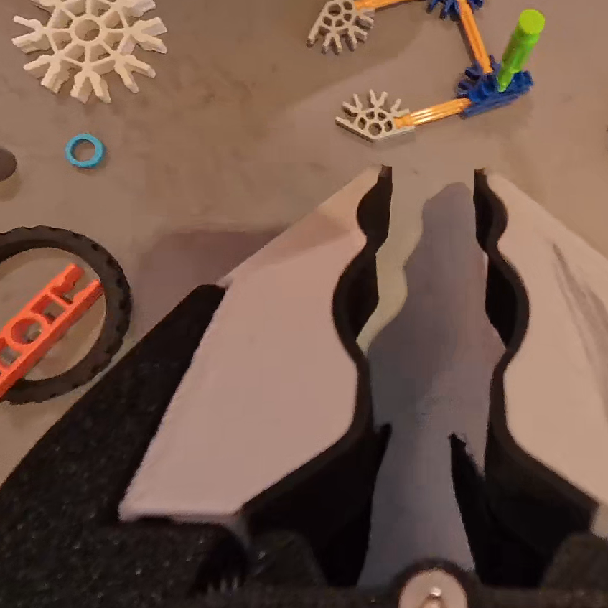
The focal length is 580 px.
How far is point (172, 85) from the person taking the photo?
6.82 inches

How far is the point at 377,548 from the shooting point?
16.4 centimetres

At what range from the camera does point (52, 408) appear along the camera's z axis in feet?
0.571

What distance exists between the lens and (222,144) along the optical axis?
17.1 cm

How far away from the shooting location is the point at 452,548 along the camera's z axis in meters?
0.162

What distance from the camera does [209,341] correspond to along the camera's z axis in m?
0.091

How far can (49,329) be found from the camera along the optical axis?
0.165 meters

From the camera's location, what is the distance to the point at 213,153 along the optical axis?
172mm
